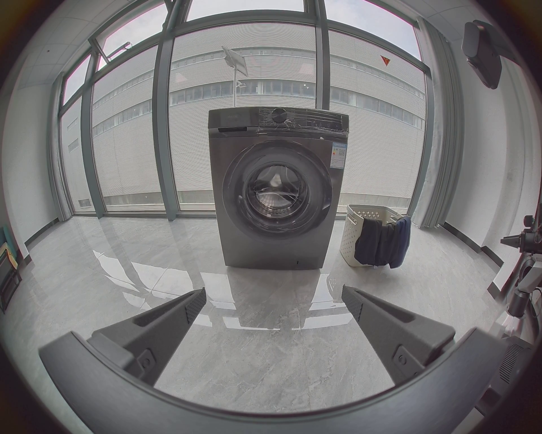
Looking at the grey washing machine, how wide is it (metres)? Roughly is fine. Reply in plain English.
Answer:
Maybe 0.58 m.
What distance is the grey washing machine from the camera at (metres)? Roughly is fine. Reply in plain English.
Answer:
0.58 m.
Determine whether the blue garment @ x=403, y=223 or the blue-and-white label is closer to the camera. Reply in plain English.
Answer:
Should be the blue-and-white label.
